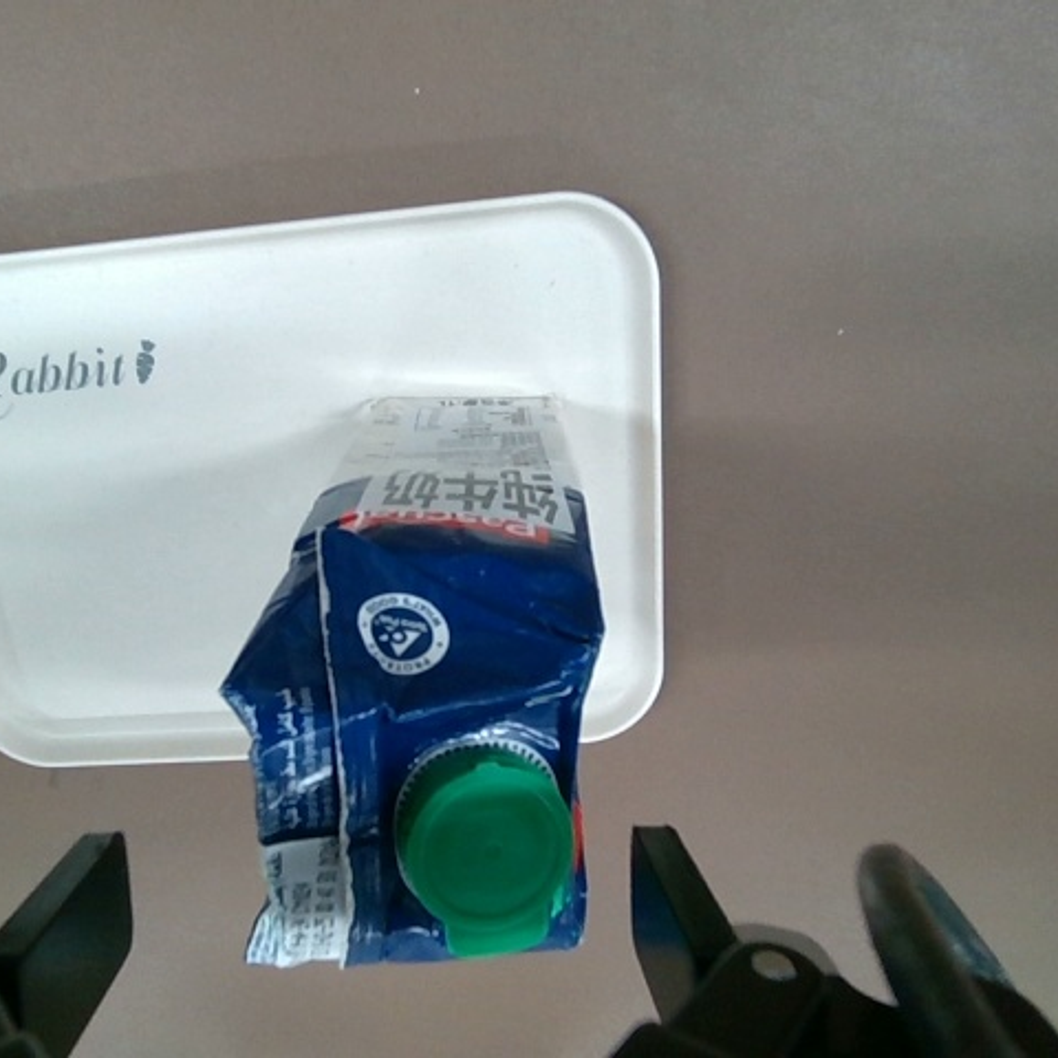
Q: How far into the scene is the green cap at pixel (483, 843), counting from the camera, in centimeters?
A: approximately 14.2 centimeters
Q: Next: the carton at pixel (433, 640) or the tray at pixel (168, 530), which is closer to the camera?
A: the carton
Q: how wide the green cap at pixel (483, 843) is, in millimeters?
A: approximately 30 millimeters
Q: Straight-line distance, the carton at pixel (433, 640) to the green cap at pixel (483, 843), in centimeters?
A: approximately 3.5 centimeters
